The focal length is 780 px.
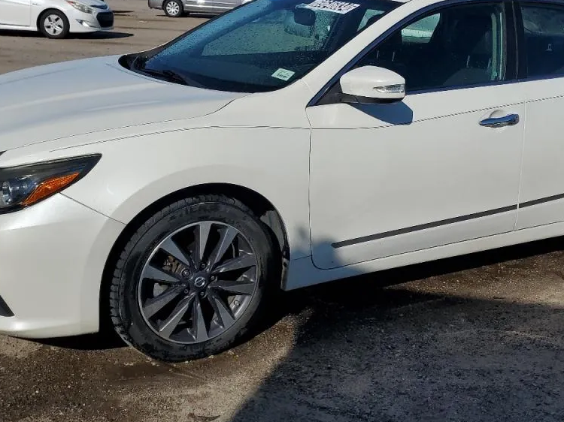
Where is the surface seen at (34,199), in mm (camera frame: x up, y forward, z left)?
(47, 3036, 953)

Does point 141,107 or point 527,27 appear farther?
point 527,27

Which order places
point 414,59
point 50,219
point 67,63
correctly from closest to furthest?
point 50,219
point 414,59
point 67,63

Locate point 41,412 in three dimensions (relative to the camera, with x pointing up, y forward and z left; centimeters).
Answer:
(-78, 312, 94)

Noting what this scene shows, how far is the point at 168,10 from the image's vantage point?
28.9 m

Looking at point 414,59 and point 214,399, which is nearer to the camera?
point 214,399

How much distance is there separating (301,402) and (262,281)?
1.93 ft

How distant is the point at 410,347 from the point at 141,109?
166 centimetres

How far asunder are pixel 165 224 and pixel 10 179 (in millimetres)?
628

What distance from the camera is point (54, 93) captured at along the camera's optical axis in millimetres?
3745

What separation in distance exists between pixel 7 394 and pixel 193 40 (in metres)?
2.29

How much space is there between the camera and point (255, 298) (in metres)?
3.55

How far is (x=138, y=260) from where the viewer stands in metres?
3.22

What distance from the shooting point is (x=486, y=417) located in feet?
10.3

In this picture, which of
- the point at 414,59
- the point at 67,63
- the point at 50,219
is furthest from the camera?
the point at 67,63

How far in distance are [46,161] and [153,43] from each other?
1497cm

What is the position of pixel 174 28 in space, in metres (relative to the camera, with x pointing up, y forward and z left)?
(5.43, 22.87, 3.20)

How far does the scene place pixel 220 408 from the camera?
3.17 meters

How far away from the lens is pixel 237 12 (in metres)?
4.72

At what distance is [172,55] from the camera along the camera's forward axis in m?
4.41

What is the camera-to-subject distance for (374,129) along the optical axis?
11.9 feet

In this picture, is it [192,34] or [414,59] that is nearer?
[414,59]

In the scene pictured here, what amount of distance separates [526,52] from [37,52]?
12304 millimetres
